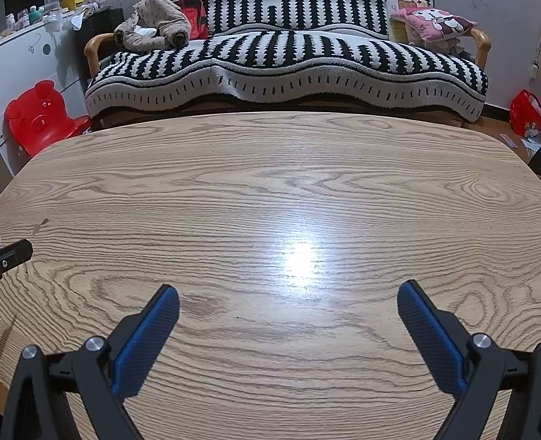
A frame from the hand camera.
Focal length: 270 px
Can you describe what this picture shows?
Two blue-tipped gripper fingers reach over a bare, shiny wood-grain table, with a black-and-white striped sofa and a few household items behind it.
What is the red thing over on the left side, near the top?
A small red chair
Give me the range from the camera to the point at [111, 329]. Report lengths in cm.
Around 21.1 centimeters.
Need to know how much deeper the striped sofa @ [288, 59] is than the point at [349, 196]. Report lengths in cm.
Around 45.4 centimeters.
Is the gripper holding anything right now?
No, nothing
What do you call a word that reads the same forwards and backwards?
It is called a palindrome.
